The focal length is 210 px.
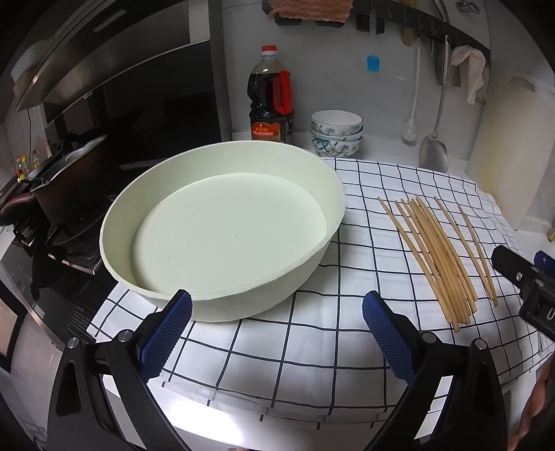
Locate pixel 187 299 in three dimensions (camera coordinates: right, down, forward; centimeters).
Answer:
(-4.6, 3.5, 9.8)

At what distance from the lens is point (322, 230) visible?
0.825 feet

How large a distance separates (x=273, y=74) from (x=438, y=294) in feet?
1.508

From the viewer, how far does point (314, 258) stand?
0.159 meters

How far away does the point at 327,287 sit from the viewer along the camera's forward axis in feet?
0.717

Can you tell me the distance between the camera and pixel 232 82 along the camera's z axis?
432 mm

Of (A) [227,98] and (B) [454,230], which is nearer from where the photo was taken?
(B) [454,230]

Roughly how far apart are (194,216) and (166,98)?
35.5 centimetres

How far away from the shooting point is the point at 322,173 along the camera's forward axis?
0.264 meters

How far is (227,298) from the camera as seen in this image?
0.433ft

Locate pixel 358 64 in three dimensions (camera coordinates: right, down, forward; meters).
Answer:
(0.189, -0.396, 0.359)

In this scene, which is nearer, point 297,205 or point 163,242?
point 163,242

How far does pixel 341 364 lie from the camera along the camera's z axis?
0.154 m

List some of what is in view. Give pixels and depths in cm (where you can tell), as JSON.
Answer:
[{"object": "large empty cream basin", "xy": [222, 222], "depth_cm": 26.6}, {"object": "pot", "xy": [66, 187]}]

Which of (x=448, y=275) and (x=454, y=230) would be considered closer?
(x=448, y=275)

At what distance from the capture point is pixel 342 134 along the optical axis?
382 mm

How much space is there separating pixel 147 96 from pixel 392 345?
623mm

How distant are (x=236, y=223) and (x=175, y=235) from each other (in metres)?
0.082
